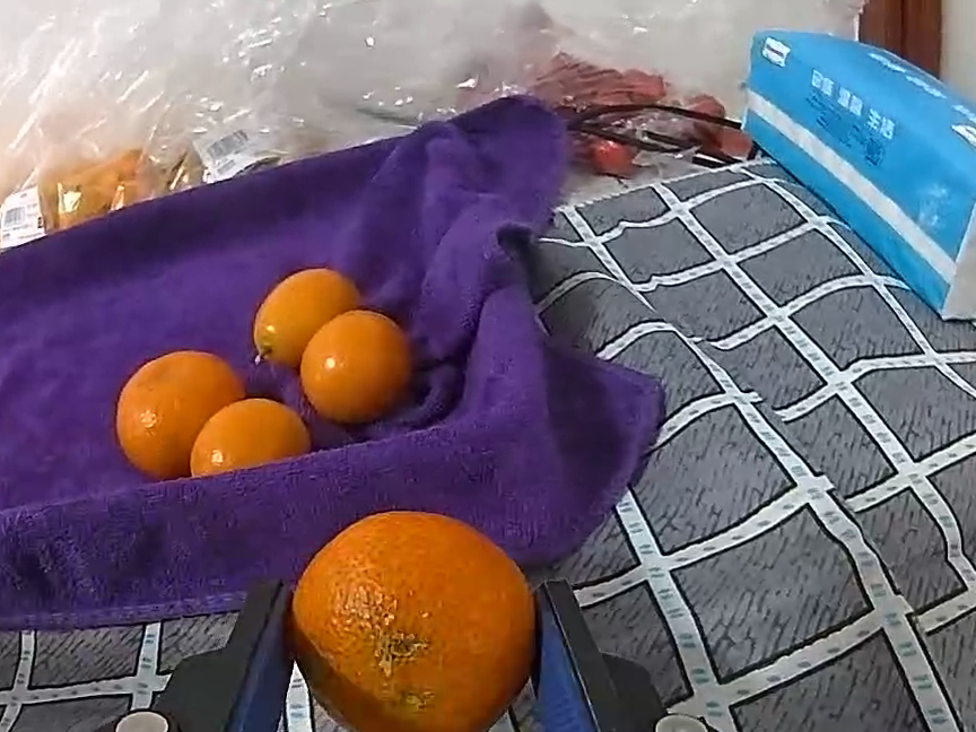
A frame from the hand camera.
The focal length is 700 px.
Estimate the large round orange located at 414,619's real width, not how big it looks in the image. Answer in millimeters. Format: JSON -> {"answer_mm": 39}
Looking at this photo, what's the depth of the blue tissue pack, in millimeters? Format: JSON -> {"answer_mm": 165}
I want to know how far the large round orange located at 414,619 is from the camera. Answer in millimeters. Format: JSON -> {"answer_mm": 101}
